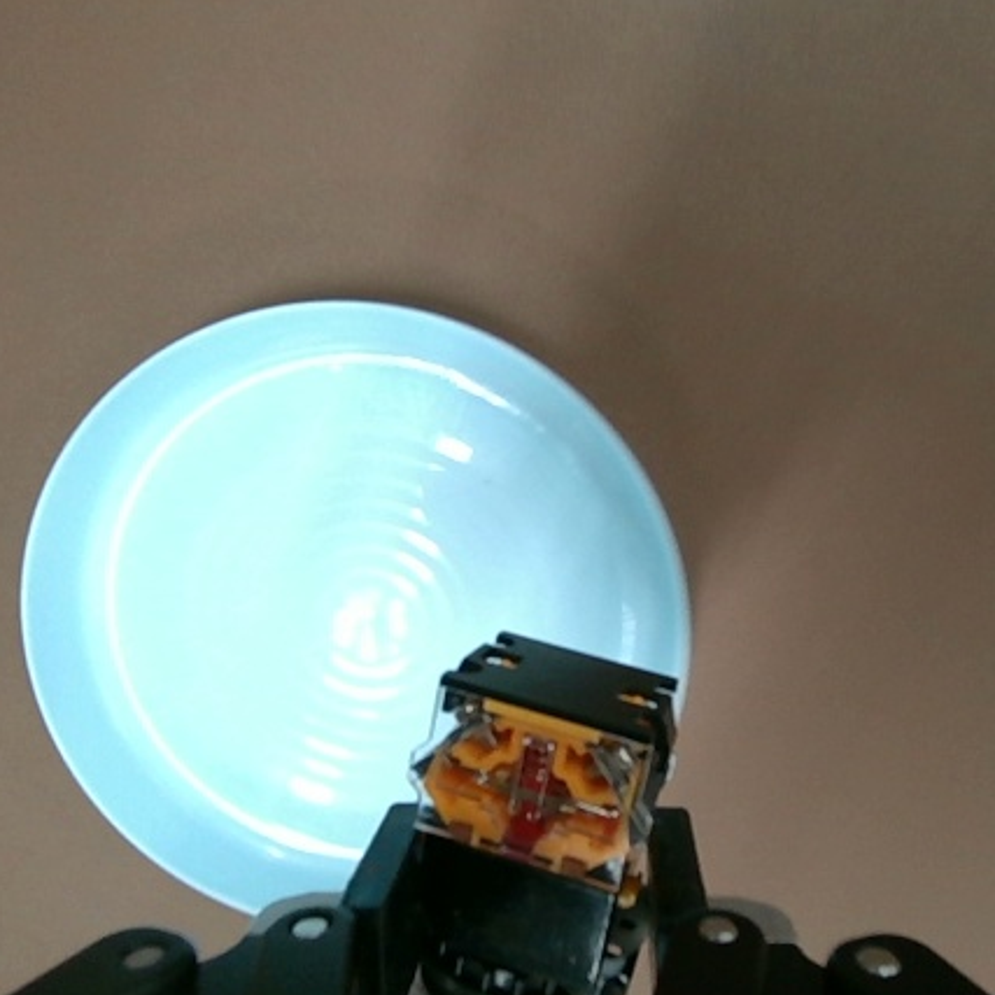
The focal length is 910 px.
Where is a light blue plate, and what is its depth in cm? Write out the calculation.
Position in the image: (322, 495)
Edges: (56, 740), (593, 408)
Span in pixels = sqrt((593 - 56)^2 + (740 - 408)^2) = 631 px
Physical span ≈ 18.2 cm
Distance from the camera = focal length * physical span / span in pixels = 910 * 18.2 / 631 = 26.2 cm
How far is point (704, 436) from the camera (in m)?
0.264
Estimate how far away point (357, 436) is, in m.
0.256
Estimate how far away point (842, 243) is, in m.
0.253
